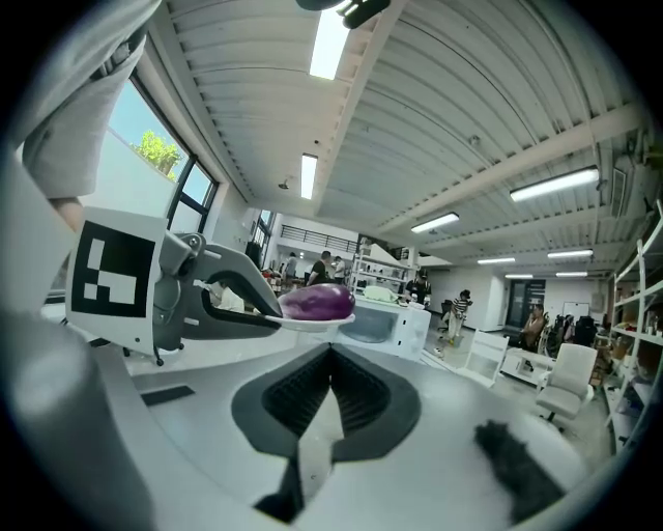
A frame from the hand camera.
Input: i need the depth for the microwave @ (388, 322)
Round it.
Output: 81 centimetres.
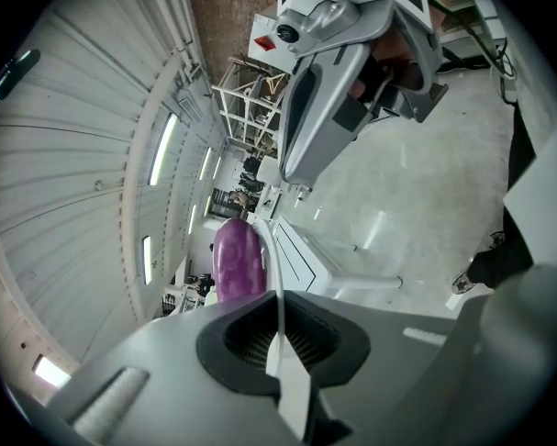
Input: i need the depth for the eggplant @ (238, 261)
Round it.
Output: 12 centimetres.
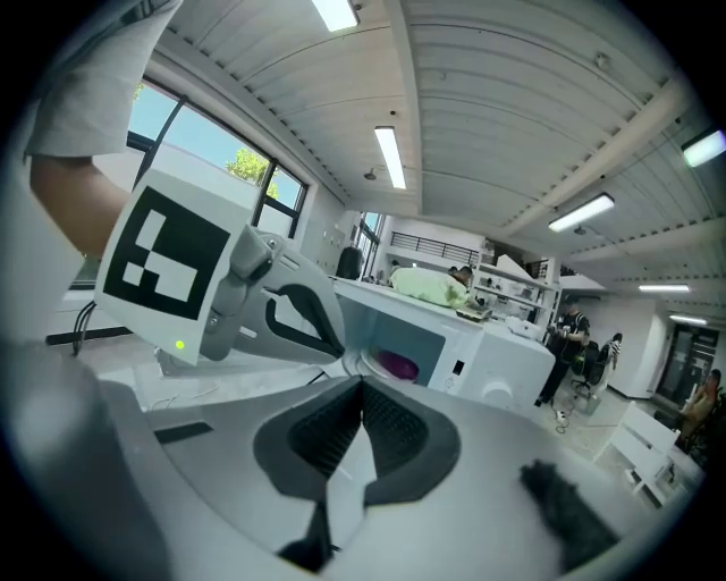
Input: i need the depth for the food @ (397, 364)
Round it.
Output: 40 centimetres.
